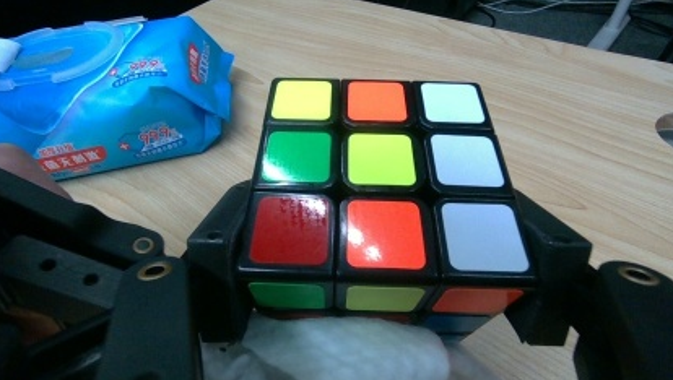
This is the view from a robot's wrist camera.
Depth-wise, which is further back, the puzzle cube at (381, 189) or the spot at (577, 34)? the spot at (577, 34)
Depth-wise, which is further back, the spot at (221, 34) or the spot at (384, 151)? the spot at (221, 34)
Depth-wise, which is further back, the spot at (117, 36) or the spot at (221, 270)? the spot at (117, 36)
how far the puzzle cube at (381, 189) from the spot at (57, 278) 7.8 cm
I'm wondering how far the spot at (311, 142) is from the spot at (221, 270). 3.4 cm
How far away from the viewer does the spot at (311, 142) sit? 8.1 cm
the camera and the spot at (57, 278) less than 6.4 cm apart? no
